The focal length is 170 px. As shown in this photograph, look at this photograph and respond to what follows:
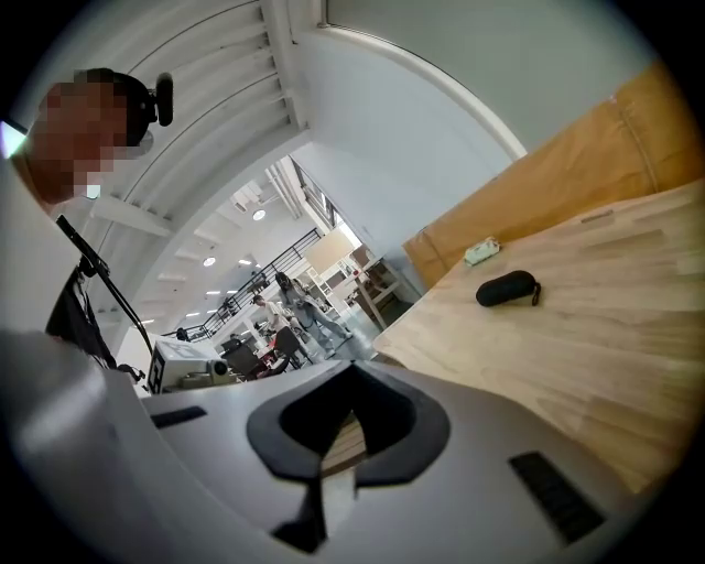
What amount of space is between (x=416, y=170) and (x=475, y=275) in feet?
2.363

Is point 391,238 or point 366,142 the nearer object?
point 366,142

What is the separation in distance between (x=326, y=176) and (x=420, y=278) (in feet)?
6.237

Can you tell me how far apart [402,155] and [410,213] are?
45.1 centimetres

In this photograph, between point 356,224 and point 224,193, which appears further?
point 356,224

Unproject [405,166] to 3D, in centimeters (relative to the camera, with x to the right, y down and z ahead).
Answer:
(35.0, -72.4, 92.9)

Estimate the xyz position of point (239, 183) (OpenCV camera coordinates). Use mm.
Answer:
(-1256, -1067, 1502)

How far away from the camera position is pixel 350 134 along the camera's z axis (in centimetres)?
111.2

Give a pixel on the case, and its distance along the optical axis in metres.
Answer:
(505, 290), 0.326 metres

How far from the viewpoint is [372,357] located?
62.28 inches

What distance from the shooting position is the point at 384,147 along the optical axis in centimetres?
94.4

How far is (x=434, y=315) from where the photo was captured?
1.903ft

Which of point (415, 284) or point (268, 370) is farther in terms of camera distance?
point (268, 370)

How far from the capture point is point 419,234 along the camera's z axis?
1.207 m

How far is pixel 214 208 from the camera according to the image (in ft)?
4.914

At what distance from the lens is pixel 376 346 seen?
2.294ft

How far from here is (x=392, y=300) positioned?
2.617 meters

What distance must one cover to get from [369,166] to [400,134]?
0.507 metres
